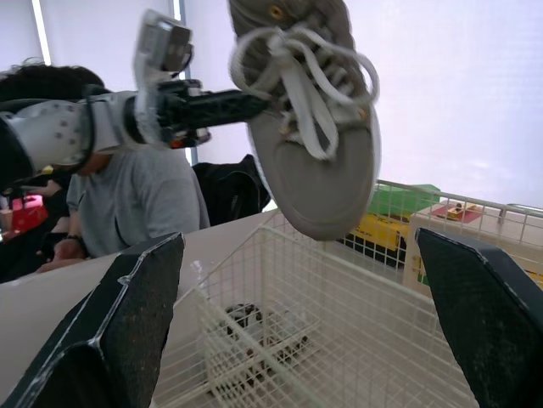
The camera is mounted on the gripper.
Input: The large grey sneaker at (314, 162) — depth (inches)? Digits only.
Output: 8.2
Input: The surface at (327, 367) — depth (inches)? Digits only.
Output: 14.9
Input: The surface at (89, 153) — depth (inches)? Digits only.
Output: 12.8
